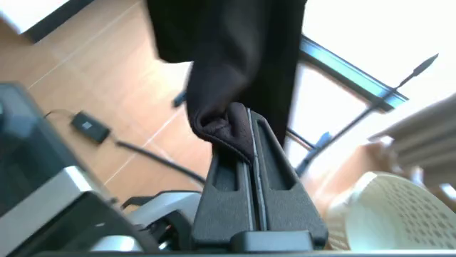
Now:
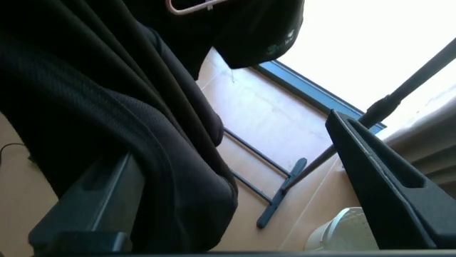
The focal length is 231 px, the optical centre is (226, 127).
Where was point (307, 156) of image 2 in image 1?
[330, 129]
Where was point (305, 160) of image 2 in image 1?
[328, 133]
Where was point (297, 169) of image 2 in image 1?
[321, 142]
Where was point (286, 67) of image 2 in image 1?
[312, 41]
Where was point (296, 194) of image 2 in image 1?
[318, 164]
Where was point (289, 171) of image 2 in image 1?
[314, 143]
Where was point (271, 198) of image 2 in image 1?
[295, 167]
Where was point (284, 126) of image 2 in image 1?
[308, 99]
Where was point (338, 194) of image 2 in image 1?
[359, 165]
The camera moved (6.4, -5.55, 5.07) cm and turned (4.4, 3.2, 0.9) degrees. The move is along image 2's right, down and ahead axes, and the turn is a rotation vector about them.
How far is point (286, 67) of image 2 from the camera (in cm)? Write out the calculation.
Match in image 1: (312, 41)
Lens distortion: small
With the camera's turn undone = (312, 41) rotated by (-4.4, -3.2, -0.9) degrees = (295, 61)
Parallax in x = 295 - 286 = 9 px, too small to triangulate
Depth ~ 135.1 cm
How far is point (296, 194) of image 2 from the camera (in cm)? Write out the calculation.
Match in image 1: (318, 164)
Lens distortion: small
With the camera's turn undone = (318, 164) rotated by (-4.4, -3.2, -0.9) degrees = (305, 180)
Parallax in y = 180 - 194 = -14 px
Pixels from centre = 180 - 127 = 53 px
Depth = (focal length * move down - pixels from centre * move ahead) / parallax = (231 * (-5.55) - 53 * 5.07) / (-14) = (-1282.05 - 268.71) / (-14) = -1550.76 / (-14) = 110.8 cm
